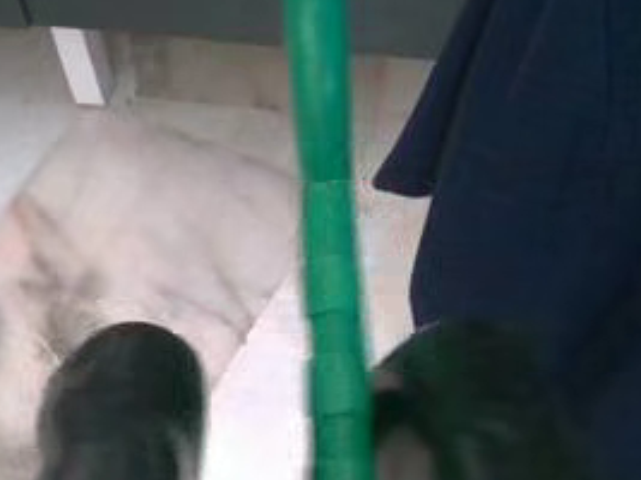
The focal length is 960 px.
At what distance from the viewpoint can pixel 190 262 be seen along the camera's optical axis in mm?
942

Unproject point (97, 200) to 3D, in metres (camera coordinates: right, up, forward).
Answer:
(-0.231, 0.041, 0.984)

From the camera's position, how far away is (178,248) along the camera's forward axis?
0.951 m

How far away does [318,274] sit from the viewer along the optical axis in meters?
0.093

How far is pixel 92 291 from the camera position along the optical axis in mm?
925

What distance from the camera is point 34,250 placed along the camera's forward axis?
0.952m

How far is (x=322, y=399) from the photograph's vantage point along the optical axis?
90 mm

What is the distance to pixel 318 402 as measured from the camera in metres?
0.090

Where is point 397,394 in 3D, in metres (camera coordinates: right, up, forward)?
(0.007, -0.015, 0.091)

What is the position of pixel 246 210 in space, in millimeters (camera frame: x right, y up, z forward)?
(-76, 29, 974)

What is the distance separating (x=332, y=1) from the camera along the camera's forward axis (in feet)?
0.314

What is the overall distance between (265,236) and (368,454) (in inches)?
34.25

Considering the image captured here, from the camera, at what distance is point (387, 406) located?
92 millimetres
